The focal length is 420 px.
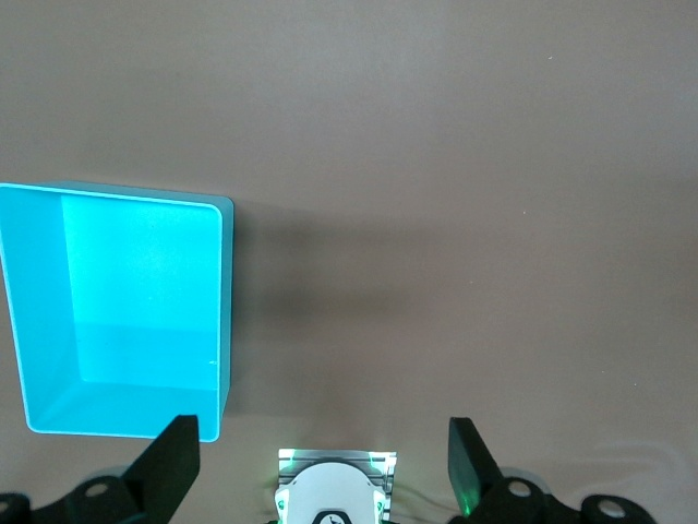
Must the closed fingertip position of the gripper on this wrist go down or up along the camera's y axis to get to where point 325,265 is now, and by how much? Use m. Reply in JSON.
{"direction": "up", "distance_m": 0.064}

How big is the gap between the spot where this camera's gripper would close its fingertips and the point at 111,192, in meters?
0.417

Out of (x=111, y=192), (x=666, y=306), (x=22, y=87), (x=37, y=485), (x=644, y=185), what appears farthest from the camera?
(x=37, y=485)

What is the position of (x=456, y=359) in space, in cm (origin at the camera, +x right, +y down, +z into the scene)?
(16.0, 14.3, 64.9)

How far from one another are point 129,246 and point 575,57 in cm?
62.5

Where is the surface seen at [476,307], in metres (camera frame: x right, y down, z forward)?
(0.182, 0.060, 0.623)

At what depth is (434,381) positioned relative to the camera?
659mm

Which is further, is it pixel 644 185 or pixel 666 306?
pixel 666 306

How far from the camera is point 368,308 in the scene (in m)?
0.614

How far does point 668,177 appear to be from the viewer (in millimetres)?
576

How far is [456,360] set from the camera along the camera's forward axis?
2.133 feet

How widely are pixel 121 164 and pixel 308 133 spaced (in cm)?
24.1

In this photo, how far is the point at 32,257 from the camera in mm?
503

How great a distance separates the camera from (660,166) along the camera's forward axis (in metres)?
0.571

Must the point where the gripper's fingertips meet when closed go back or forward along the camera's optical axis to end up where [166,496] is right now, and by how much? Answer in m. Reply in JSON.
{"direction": "back", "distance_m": 0.040}

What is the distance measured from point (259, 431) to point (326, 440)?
110 millimetres

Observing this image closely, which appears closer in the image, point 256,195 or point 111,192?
point 111,192

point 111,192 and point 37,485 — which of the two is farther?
point 37,485

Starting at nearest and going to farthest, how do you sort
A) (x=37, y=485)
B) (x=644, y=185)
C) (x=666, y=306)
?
1. (x=644, y=185)
2. (x=666, y=306)
3. (x=37, y=485)

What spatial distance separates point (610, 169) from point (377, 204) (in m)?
0.319

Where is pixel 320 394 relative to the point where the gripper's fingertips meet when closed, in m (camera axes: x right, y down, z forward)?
(-0.040, 0.136, 0.492)

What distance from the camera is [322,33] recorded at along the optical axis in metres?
0.501

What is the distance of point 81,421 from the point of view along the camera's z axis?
551 mm

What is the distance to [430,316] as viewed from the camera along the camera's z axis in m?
0.623

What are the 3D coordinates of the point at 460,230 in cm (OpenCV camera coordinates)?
(15.0, -5.0, 58.5)

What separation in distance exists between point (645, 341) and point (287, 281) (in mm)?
561

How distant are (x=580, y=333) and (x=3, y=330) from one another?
846mm
